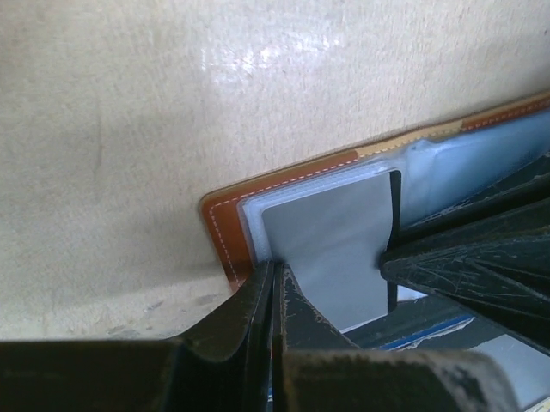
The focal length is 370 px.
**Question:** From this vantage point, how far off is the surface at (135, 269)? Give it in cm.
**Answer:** 13.4

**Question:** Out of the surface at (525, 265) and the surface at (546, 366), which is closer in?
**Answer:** surface at (525, 265)

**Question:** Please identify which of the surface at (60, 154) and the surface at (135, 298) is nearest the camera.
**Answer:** surface at (60, 154)

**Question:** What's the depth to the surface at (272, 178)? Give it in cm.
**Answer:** 12.7

